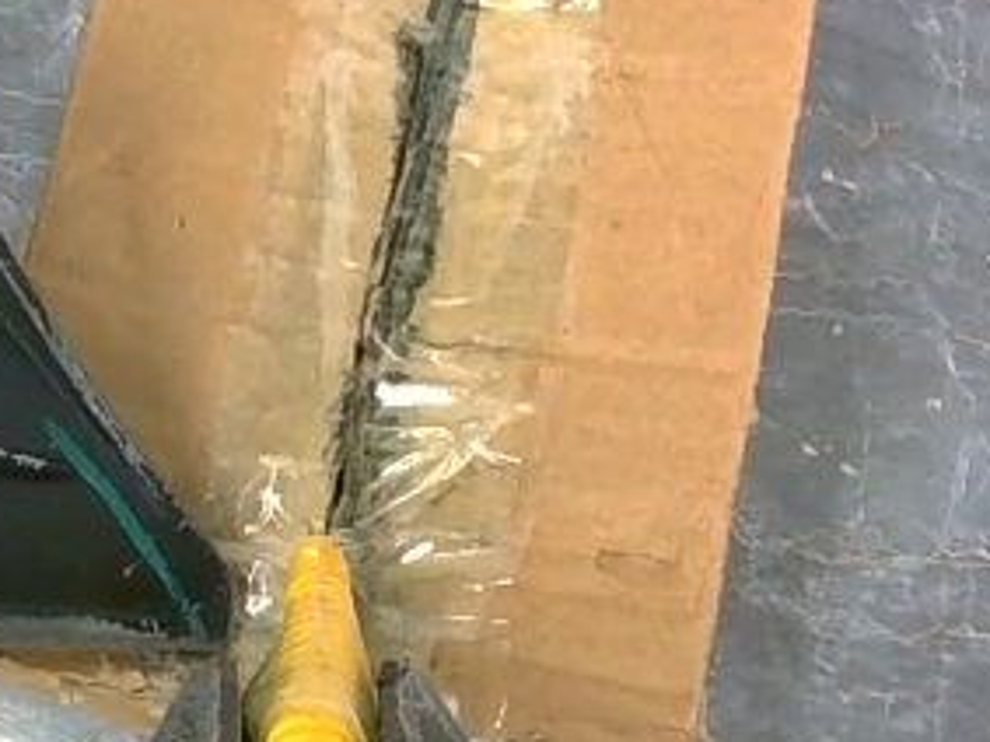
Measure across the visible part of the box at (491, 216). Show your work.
True size ≈ 11.2 cm
Opposite edges: (56, 152), (769, 258)
Size in the image = √((769 - 56)² + (258 - 152)²) = 721 px
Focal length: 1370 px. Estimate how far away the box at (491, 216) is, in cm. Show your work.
Distance from the camera = focal length × true size / size in the image = 1370 × 11.2 / 721 = 21.3 cm
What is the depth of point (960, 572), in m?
0.335
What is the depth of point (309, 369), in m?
0.214
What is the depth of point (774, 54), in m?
0.215
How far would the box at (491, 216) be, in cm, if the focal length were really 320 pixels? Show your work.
Distance from the camera = focal length × true size / size in the image = 320 × 11.2 / 721 = 5.0 cm
